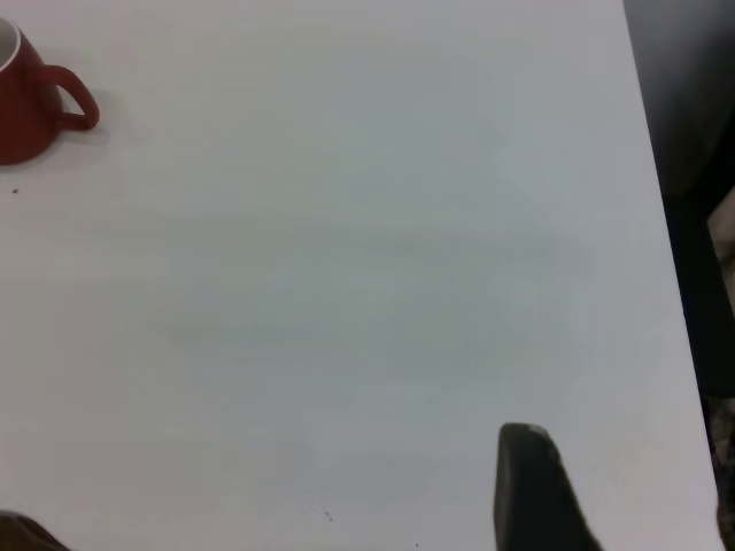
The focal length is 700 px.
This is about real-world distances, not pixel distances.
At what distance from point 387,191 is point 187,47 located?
233 millimetres

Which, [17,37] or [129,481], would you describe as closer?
[129,481]

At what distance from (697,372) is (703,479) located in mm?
342

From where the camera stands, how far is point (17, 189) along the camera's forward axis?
551 mm

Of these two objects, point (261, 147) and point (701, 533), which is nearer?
point (701, 533)

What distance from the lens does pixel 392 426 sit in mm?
470

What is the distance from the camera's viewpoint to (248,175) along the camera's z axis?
0.565m

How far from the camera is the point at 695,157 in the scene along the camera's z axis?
3.563ft

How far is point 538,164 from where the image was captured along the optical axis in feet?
1.898

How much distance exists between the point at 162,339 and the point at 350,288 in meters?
0.139

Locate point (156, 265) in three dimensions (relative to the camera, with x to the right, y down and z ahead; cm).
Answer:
(-15.3, -1.2, 52.3)

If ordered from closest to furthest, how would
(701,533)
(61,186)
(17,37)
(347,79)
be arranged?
(701,533) → (17,37) → (61,186) → (347,79)

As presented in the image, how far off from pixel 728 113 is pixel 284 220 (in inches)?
30.09

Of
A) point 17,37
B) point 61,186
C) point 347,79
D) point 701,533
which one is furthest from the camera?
point 347,79

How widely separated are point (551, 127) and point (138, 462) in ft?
1.373

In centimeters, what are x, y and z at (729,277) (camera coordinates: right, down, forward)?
(46.4, -0.5, 88.8)

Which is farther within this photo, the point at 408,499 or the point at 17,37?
the point at 17,37

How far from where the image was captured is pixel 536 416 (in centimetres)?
47.7

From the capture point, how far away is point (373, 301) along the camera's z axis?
0.515 m

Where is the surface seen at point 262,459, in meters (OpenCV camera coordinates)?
(-0.065, 0.117, 0.458)

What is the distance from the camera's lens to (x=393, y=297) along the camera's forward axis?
517 mm

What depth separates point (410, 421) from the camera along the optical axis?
472mm

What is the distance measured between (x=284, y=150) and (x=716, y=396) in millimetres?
540
